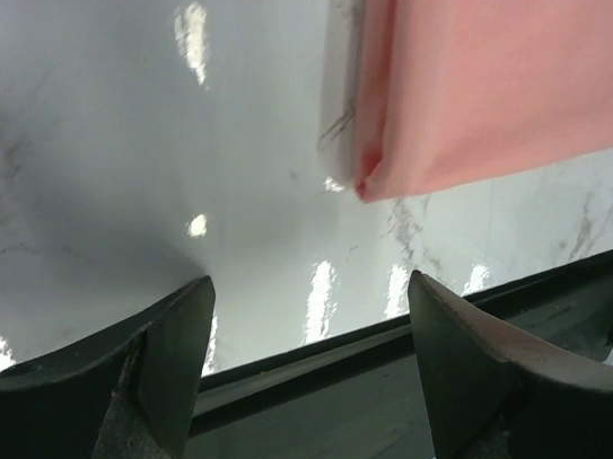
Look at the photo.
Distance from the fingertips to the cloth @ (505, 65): 107 mm.
